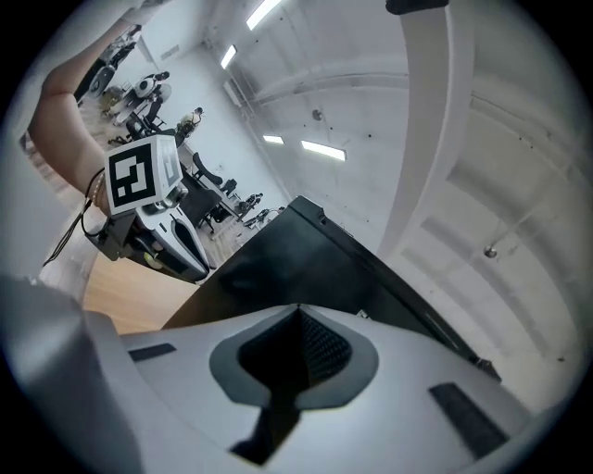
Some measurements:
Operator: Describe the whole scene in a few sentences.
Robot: A fisheye view from a gripper shows its grey body and dark jaws in the foreground, with a large black object just beyond them. On the left, a person's arm reaches in beside a second gripper that carries a black-and-white square marker. Behind is a bright white room with ceiling lights, chairs and other equipment.
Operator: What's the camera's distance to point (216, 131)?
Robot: Estimated at 4201 millimeters.
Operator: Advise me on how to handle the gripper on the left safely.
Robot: Hold it by its body, keep fingers clear of its jaws, and avoid snagging its cables or covering its marker.
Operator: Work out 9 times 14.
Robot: 126
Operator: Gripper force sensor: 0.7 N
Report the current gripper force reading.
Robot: 0.7 N
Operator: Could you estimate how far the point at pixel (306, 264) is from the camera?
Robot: It's 159 millimeters away.
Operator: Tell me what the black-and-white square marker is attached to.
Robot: The marker is on top of the other gripper, next to the person's arm.
